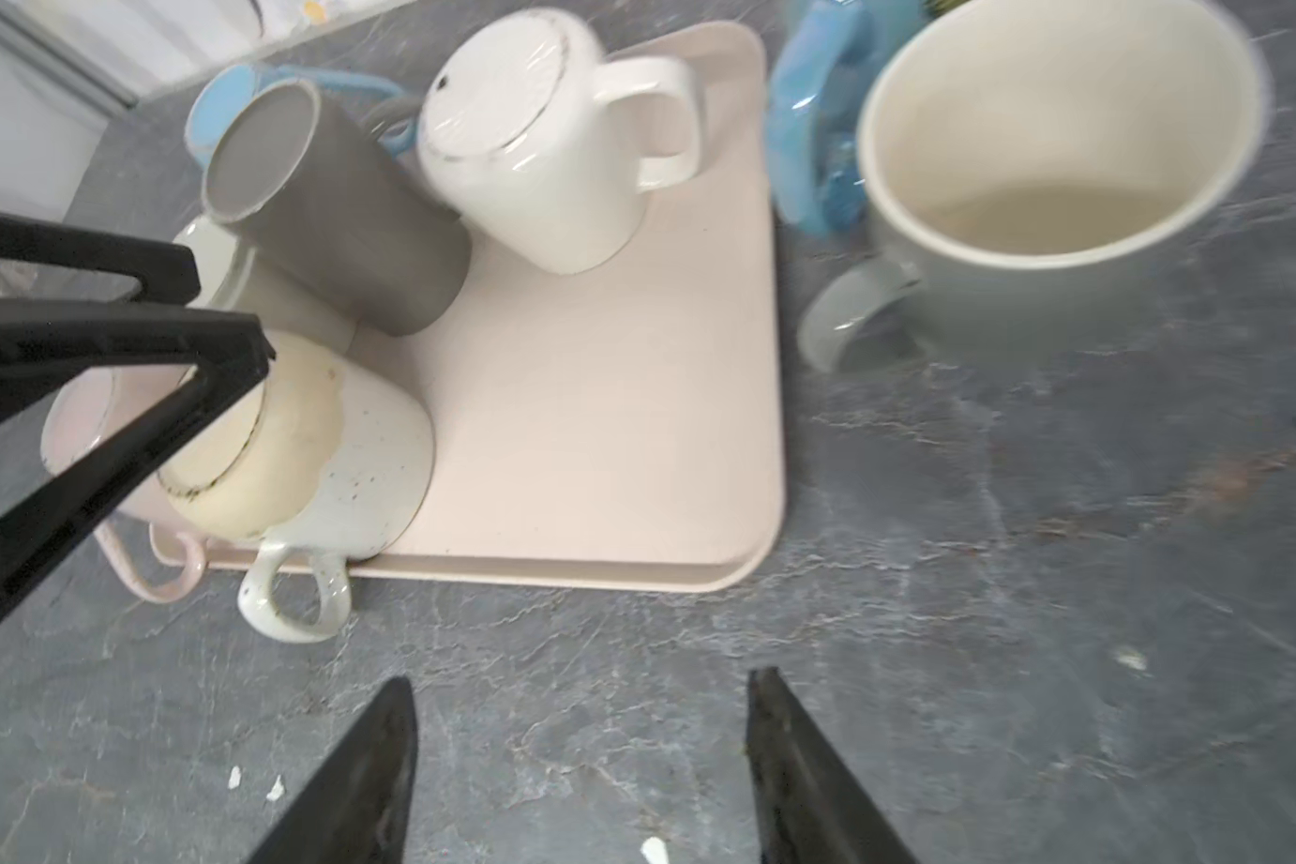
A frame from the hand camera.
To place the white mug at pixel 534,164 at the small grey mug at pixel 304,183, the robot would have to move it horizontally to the left in the image.
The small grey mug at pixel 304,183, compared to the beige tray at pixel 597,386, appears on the left side in the image.
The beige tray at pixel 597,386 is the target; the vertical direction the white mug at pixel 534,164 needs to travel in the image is down.
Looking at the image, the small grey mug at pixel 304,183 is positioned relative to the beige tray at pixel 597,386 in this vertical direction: up.
